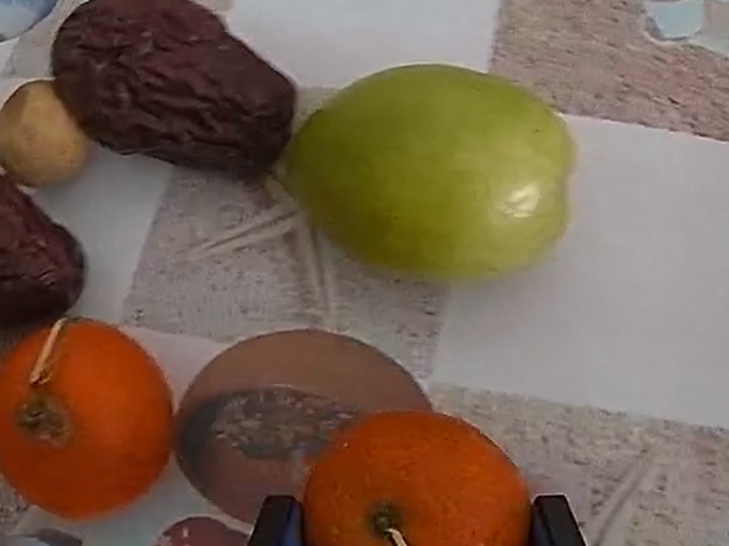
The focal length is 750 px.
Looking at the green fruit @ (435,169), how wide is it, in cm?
4.9 cm

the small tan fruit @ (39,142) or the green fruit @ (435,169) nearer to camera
the green fruit

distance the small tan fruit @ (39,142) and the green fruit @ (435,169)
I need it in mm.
88 mm

